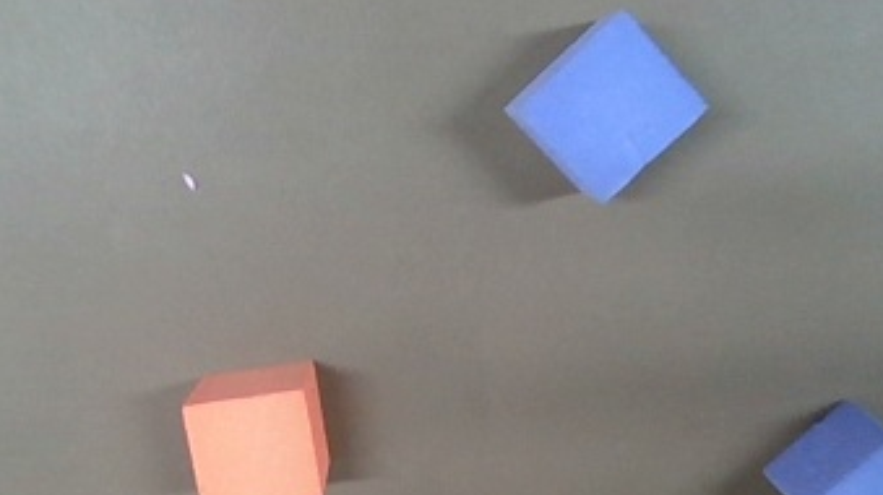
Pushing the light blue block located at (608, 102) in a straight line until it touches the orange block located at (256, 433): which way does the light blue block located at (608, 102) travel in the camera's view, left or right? Left.
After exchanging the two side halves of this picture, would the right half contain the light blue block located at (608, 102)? No.
